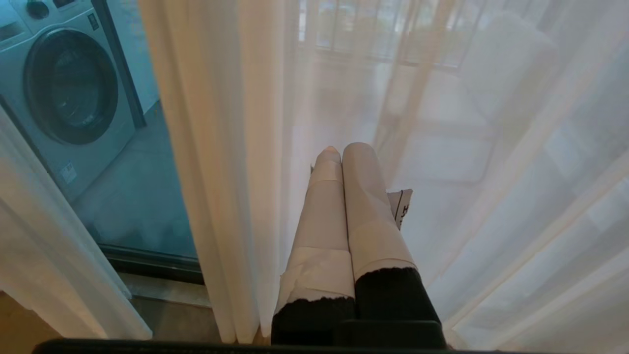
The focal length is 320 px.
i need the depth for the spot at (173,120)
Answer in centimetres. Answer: about 44.8 cm
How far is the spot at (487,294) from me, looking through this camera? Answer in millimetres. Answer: about 843 mm
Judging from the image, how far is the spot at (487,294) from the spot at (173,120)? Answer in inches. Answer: about 34.1 in
